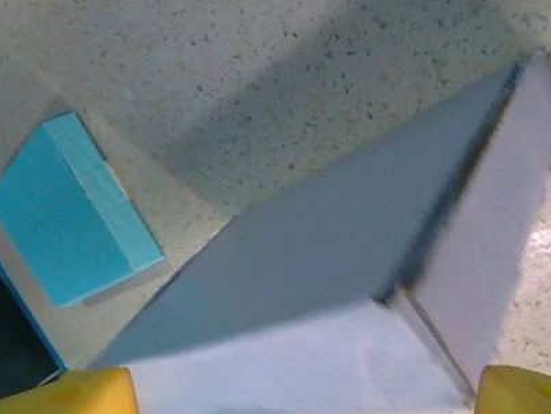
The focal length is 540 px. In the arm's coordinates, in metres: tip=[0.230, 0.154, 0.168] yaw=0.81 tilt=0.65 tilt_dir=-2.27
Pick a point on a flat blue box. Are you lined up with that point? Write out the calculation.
Flat blue box: at (69, 209)
Going straight down, the gripper lands at: (390, 302)
Offset right in the picture ≈ -0.329 m
Offset up in the picture ≈ -0.135 m (measured in the arm's xy plane; from this camera angle, the point appears above the landing spot)
Picture right, in the arm's axes = (cos(yaw), sin(yaw)) = (cos(0.81), sin(0.81)) = (0.689, 0.724)
Picture up, in the arm's axes = (-sin(yaw), cos(yaw)) = (-0.724, 0.689)
Move = offset right × picture right + offset up × picture up = -0.329 × (0.689, 0.724) + (-0.135) × (-0.724, 0.689) = (-0.129, -0.331) m
Target = tip + move = (0.230, 0.154) + (-0.129, -0.331) = (0.101, -0.177) m
Length of the move = √((-0.129)² + (-0.331)²) = 0.355 m
Lined up (within 0.02 m)? 0.355 ≥ 0.02, so no
